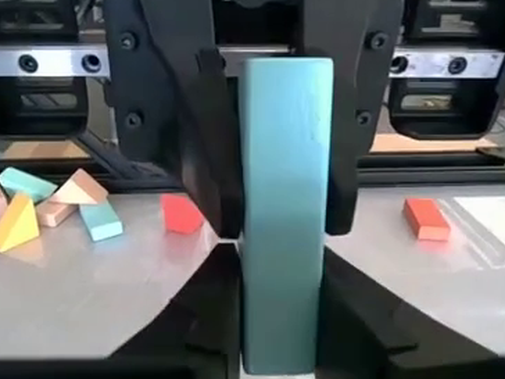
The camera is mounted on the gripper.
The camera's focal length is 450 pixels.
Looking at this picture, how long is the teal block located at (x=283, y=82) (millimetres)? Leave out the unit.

60

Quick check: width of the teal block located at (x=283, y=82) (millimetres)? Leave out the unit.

15

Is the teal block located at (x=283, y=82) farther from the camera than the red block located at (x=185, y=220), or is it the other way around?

red block

